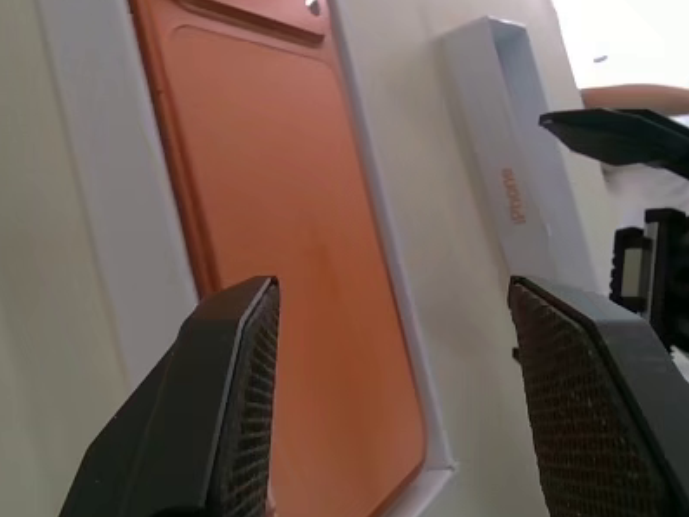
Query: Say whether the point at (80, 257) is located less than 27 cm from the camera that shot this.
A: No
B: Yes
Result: B
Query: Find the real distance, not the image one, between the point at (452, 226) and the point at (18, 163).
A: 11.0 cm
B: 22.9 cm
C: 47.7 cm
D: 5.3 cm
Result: B
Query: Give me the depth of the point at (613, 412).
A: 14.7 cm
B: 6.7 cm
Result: B
